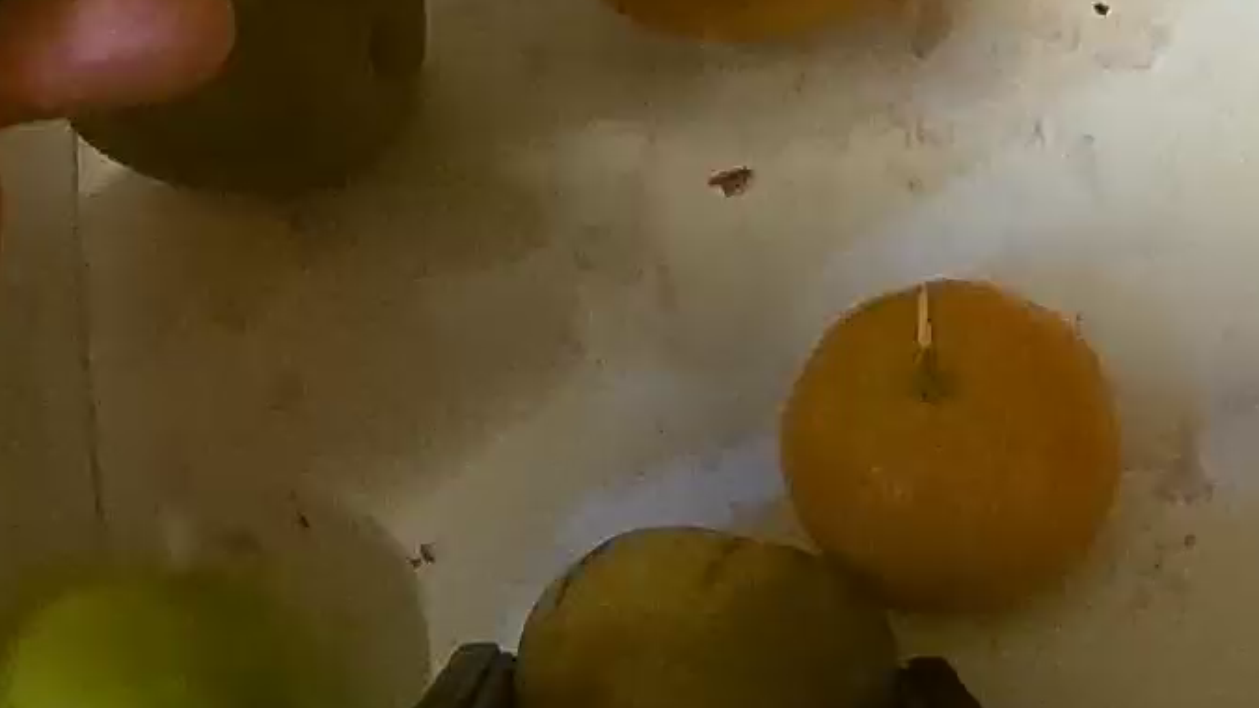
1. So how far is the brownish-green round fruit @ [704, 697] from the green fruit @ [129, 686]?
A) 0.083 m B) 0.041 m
A
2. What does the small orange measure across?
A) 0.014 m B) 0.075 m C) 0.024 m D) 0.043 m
D
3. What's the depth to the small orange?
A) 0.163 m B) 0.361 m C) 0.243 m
A
